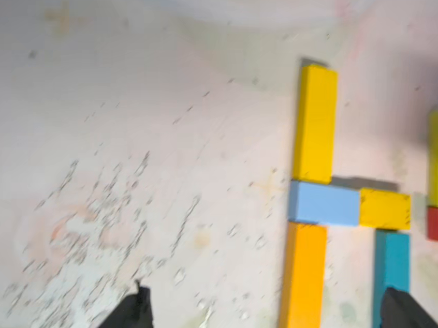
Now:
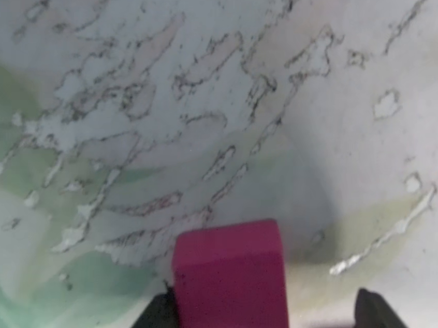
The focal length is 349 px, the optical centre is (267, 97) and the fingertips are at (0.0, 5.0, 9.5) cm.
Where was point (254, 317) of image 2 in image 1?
out of view
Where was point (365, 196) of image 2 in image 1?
[182, 319]
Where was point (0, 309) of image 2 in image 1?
out of view
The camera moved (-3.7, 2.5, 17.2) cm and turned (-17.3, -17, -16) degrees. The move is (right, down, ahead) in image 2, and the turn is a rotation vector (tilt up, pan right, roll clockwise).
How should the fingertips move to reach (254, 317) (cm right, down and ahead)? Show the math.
Match in image 1: out of view, so can't triangulate
Depth: about 9.0 cm
Right of the camera: about -0.3 cm
Down from the camera: about 5.3 cm
From the fingertips = (right, down, depth) - fingertips = (-0.3, 5.3, 9.0) - (0.0, 5.0, 9.5) = (-0.3, 0.3, -0.5) cm
Between the fingers? yes
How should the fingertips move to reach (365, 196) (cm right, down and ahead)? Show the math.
Match in image 1: (182, 319)
Lens distortion: small
Without the rotation = (182, 319) rotated by (17.3, 17, 16) degrees = (255, 174)
Disparity in x = 255 - 365 = -110 px
Pixels from centre = 255 - 267 = -12 px
Depth = (focal length * move right - pixels from centre * move ahead) / disparity = (349 * (-3.7) - (-12) * 17.2) / (-110) = (-1291.3 - (-206.4)) / (-110) = -1084.9 / (-110) = 9.9 cm
Right of the camera: about 2.8 cm
Down from the camera: about 2.6 cm
From the fingertips = (right, down, depth) - fingertips = (2.8, 2.6, 9.9) - (0.0, 5.0, 9.5) = (2.8, -2.4, 0.4) cm
Between the fingers? no
